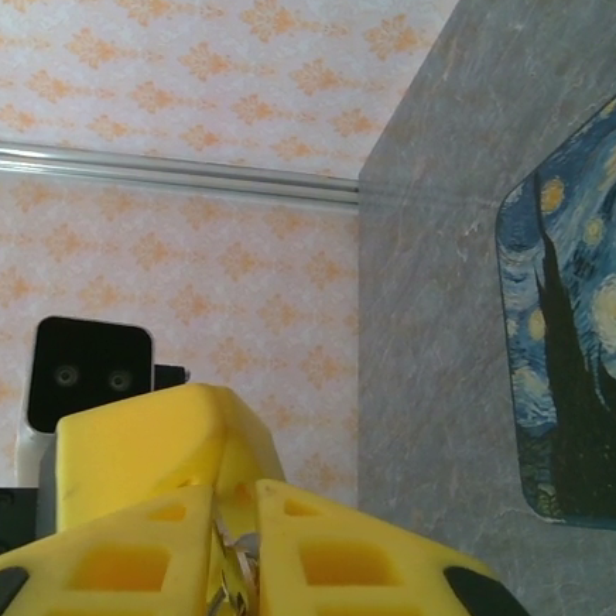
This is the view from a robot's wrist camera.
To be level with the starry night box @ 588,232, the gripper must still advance 10.2 centimeters.
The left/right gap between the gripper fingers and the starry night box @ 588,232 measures 11.5 centimeters right.
